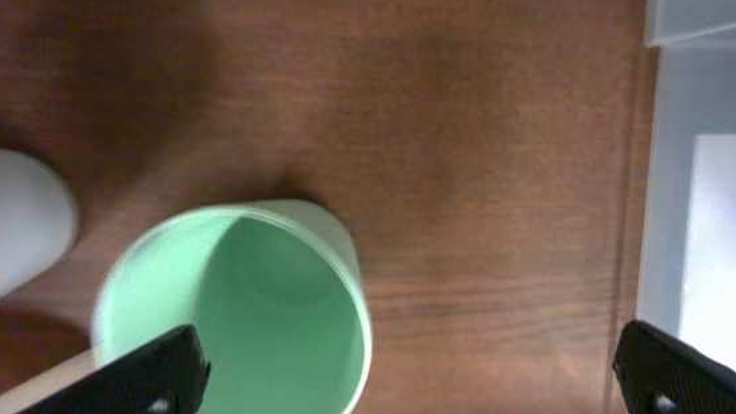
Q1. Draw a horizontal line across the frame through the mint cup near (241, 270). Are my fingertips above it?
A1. no

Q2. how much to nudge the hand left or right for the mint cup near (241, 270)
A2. left by 8.0 centimetres

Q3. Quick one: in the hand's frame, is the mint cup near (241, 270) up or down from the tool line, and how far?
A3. down by 4.8 centimetres

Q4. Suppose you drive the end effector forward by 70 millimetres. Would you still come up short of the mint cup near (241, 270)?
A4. yes

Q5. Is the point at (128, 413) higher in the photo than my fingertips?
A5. no

